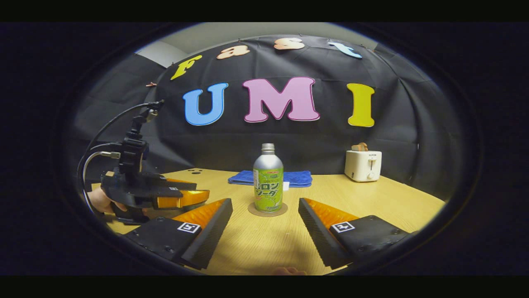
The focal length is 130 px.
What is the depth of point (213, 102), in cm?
62.0
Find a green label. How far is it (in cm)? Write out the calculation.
Location: (267, 178)
Edges: (254, 190), (282, 190)
Size in pixels = 282 - 254 = 28 px
Physical size ~ 6.1 cm
Depth = focal length * physical size / size in pixels = 130 * 6.1 / 28 = 28.3 cm
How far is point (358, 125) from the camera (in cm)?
51.3
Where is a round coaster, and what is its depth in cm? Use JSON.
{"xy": [267, 214], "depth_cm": 27.3}
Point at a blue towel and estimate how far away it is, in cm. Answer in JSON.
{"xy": [300, 179], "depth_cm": 49.1}
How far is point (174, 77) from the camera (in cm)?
61.9
